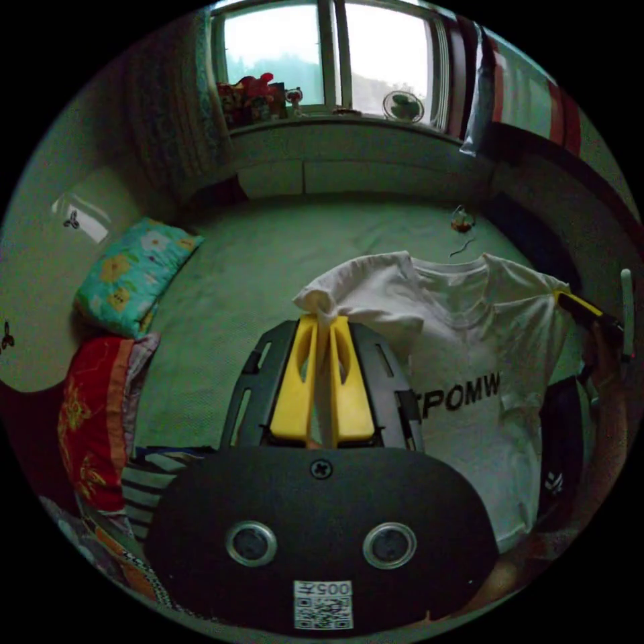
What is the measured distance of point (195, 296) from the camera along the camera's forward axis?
630 mm

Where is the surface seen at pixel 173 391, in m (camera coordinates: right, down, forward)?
(-0.446, 0.183, 0.427)

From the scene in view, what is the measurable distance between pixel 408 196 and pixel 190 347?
1.63 meters

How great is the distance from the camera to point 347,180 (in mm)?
1100

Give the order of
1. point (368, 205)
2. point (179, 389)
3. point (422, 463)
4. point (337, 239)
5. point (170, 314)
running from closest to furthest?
point (422, 463) < point (179, 389) < point (170, 314) < point (337, 239) < point (368, 205)

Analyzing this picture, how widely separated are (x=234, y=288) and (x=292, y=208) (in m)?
0.70

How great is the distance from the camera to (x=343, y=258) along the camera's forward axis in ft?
2.34

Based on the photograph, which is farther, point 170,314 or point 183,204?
point 183,204

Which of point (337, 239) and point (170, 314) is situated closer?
point (170, 314)

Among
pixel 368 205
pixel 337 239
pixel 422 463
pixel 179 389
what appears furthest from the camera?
pixel 368 205

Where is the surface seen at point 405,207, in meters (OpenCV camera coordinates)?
(0.519, -0.790, 1.024)

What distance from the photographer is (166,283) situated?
0.64m

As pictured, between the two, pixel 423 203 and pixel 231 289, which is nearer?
pixel 231 289

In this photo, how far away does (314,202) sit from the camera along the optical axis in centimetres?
104.9

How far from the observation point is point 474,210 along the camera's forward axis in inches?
42.72

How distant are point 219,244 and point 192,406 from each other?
784mm

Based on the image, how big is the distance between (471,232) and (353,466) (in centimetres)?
138.8

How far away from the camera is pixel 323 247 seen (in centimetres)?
75.4

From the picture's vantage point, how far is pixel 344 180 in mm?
1102

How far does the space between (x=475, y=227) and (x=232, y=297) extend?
4.916 feet

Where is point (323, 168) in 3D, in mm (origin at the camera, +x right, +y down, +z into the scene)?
(-21, -1105, 1032)

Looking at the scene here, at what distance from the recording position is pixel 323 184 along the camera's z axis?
44.41 inches

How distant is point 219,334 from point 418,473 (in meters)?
0.61
